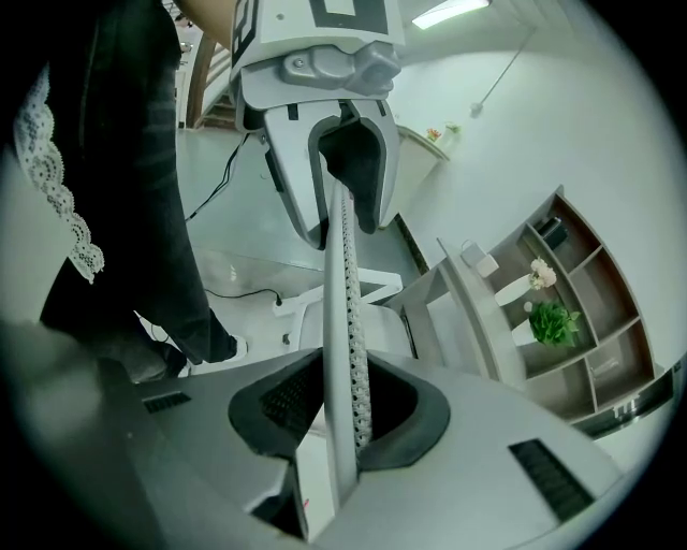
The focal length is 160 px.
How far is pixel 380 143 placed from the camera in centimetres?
10.5

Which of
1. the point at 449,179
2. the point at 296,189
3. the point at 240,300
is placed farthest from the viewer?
the point at 449,179

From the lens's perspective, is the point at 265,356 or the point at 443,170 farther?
the point at 443,170

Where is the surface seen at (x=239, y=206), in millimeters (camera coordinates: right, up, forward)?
(-607, 381, 814)

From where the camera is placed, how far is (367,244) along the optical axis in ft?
3.770

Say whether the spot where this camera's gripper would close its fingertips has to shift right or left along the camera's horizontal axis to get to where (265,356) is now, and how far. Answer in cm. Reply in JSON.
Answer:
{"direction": "left", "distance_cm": 37.7}

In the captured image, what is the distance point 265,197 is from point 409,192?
1040 mm

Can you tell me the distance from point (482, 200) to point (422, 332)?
0.924 meters

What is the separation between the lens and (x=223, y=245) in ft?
2.149

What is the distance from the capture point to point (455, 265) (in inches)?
21.47

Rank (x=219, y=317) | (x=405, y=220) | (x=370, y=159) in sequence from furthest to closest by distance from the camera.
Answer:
(x=405, y=220) > (x=219, y=317) > (x=370, y=159)

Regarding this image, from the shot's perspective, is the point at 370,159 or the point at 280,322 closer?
the point at 370,159

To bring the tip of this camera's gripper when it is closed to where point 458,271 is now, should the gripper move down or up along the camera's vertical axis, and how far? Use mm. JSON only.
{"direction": "up", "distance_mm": 55}

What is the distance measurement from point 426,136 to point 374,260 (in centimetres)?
134.2

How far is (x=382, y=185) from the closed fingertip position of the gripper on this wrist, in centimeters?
13.2

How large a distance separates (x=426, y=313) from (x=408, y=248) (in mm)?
636

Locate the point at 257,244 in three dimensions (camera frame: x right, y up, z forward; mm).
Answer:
(-427, 136, 736)

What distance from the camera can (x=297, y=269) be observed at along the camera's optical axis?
0.783m

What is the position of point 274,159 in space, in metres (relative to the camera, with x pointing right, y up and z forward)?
(-0.041, 0.067, 0.080)

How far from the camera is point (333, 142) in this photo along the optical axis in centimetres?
13.5

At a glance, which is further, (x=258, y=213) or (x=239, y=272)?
(x=258, y=213)

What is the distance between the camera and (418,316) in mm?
908

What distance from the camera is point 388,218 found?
4.289 ft

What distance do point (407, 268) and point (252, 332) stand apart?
1.102 metres

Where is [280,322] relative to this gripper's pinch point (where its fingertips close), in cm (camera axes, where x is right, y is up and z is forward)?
(-33.8, -22.6, 72.5)

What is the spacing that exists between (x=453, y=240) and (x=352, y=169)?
1142mm

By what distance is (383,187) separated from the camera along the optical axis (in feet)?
0.409
